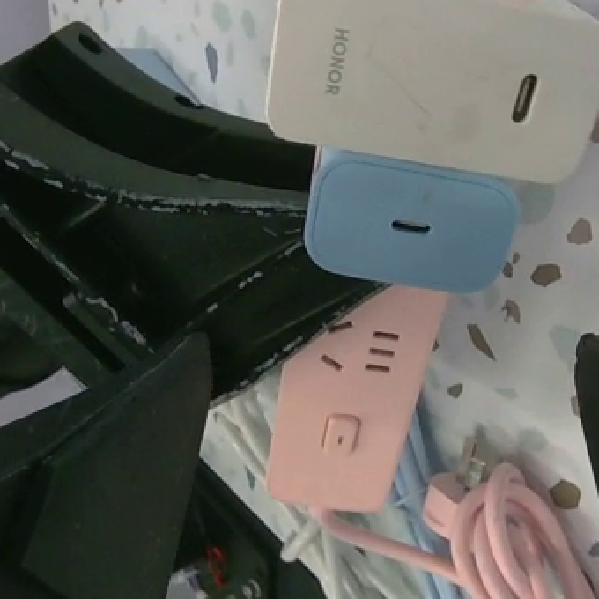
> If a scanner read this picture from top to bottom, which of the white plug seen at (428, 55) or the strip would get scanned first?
the white plug
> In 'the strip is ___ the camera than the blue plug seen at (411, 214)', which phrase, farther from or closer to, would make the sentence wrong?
closer to
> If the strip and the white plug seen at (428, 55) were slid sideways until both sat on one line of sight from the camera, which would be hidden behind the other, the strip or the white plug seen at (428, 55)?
the strip
